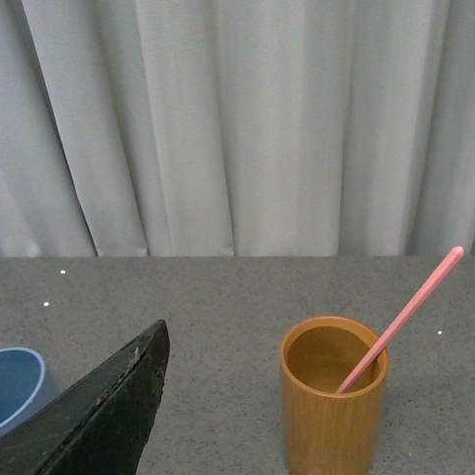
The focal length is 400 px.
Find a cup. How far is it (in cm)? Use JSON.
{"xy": [329, 426], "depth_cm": 28.3}
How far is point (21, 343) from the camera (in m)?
0.48
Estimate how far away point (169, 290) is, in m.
0.57
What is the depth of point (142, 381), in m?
0.08
